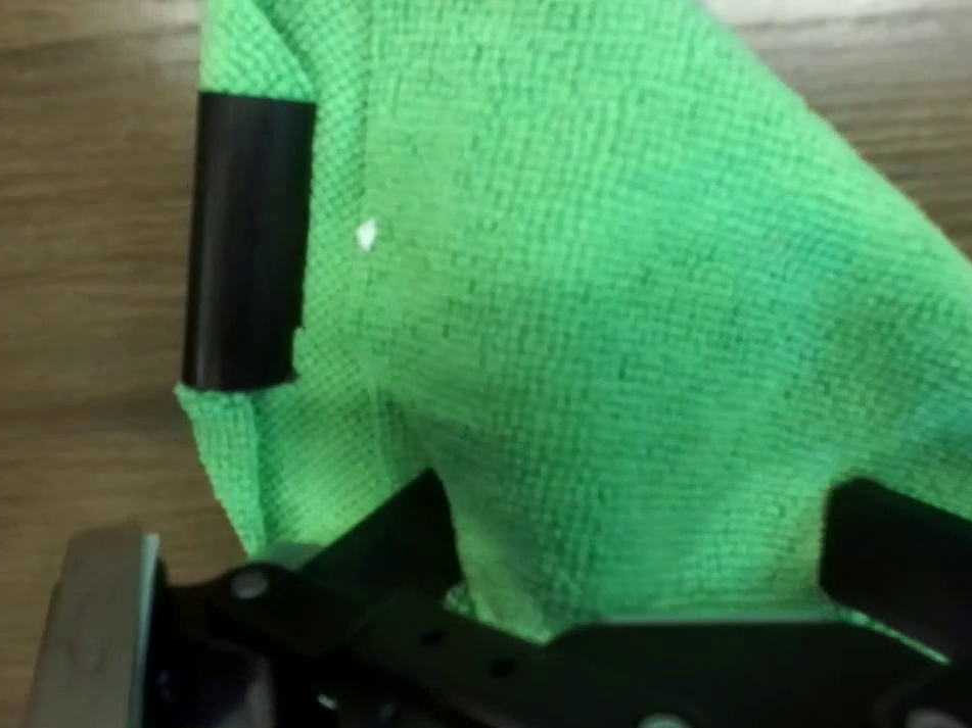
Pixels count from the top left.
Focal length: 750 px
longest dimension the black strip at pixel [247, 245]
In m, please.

Around 0.049 m

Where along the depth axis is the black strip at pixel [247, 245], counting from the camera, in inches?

Around 4.9 in

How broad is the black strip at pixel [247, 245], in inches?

Around 0.8 in

